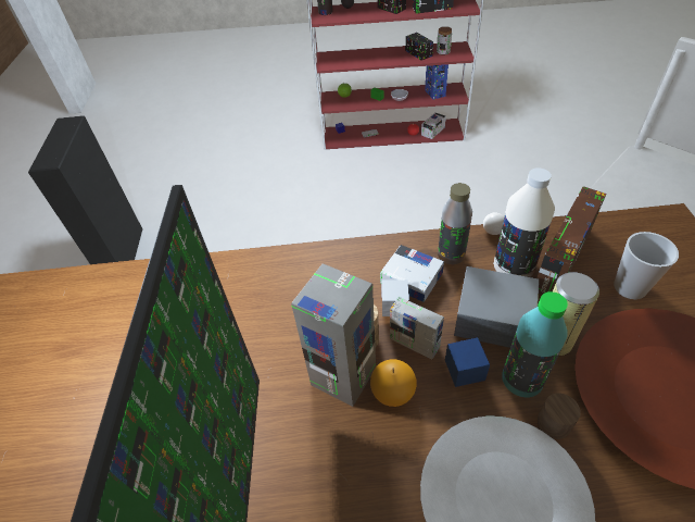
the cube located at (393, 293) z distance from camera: 78.0 centimeters
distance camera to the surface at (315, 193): 246.2 centimeters
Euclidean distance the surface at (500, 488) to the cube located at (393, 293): 30.5 centimeters
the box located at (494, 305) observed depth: 73.3 centimeters
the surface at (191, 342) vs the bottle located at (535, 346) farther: the bottle located at (535, 346)
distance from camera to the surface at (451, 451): 64.3 centimeters
